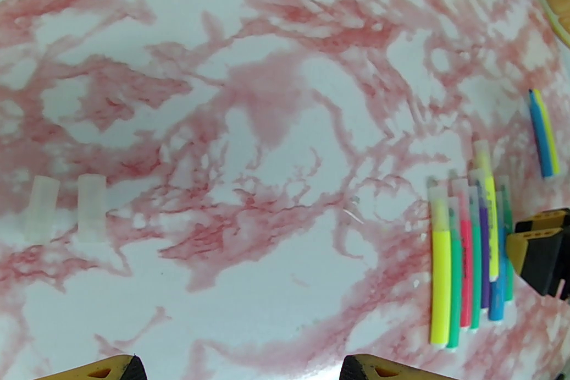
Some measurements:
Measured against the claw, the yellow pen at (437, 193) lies right.
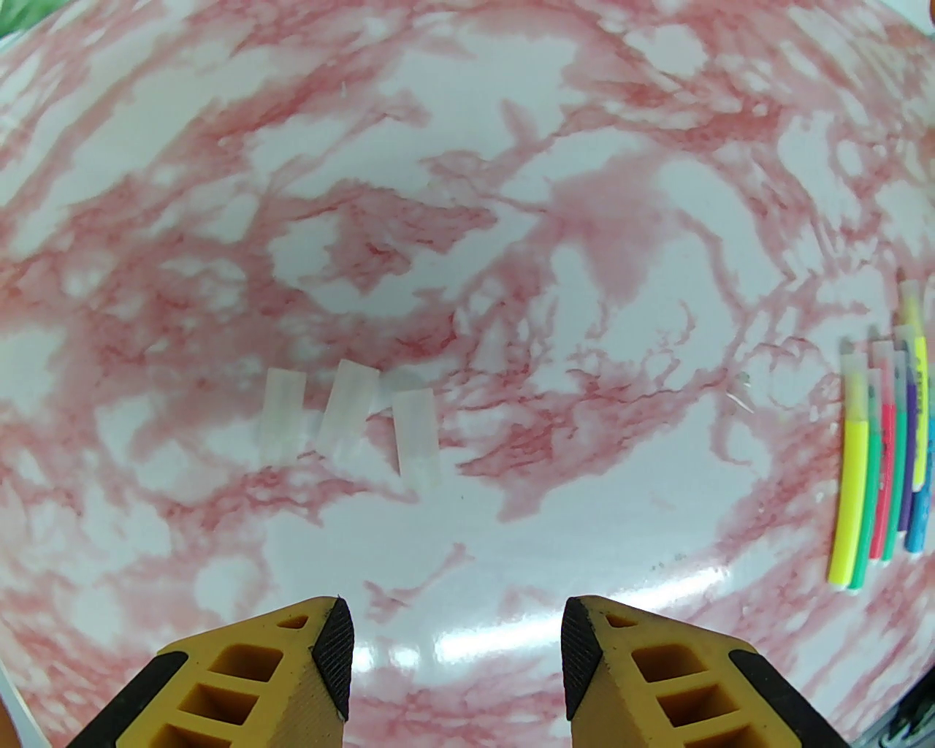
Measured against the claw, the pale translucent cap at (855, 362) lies right.
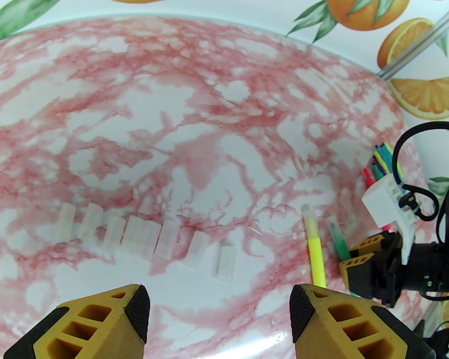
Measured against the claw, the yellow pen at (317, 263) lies right.
